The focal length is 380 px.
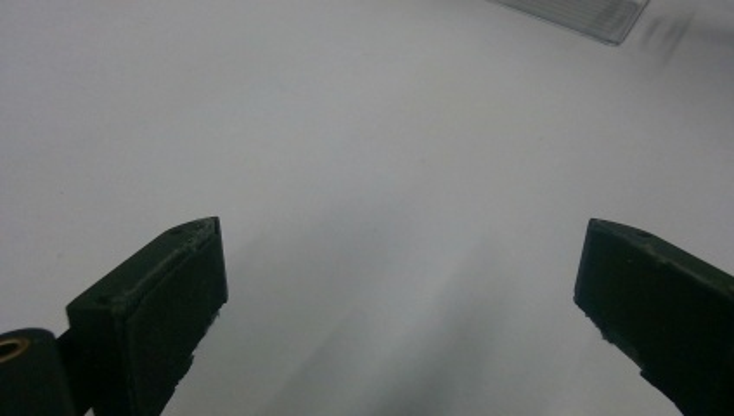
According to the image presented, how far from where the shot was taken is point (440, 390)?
5.22 inches

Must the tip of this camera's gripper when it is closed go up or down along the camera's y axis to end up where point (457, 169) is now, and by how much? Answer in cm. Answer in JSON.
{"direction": "up", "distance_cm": 2.8}

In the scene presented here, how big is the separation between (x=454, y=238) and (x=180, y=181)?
13.3 centimetres

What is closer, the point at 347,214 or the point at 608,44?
the point at 347,214

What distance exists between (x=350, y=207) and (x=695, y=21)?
36.8 centimetres

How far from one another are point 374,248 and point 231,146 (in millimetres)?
95

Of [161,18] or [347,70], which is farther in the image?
[161,18]

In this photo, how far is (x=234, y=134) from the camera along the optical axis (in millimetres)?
202

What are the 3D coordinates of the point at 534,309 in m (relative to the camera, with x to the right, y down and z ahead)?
(0.069, 0.042, 0.154)

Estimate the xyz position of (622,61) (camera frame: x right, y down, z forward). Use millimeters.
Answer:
(191, -110, 279)

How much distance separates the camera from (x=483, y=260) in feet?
0.55

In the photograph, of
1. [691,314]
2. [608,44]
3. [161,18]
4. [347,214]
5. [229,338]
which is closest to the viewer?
[691,314]

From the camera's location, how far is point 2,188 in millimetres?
170

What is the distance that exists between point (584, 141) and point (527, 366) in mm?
145

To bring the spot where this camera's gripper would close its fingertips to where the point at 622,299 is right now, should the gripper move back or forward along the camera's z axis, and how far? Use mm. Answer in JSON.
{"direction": "back", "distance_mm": 34}

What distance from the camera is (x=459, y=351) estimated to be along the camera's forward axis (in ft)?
0.47

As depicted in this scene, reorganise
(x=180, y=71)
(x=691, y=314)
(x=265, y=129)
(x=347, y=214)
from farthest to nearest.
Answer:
(x=180, y=71)
(x=265, y=129)
(x=347, y=214)
(x=691, y=314)

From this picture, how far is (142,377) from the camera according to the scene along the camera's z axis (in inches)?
2.37

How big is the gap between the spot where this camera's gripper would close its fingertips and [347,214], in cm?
6.5

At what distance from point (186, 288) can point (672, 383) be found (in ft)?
0.31

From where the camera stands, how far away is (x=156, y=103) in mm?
212

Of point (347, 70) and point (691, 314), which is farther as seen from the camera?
point (347, 70)

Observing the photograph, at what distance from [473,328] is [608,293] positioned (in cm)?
7.1

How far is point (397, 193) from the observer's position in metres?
0.19

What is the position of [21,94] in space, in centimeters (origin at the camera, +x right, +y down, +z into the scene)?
(-19.2, -6.3, 20.8)

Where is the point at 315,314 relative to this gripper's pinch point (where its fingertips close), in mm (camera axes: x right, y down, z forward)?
(-30, 34, 33)

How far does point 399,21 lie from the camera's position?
291mm
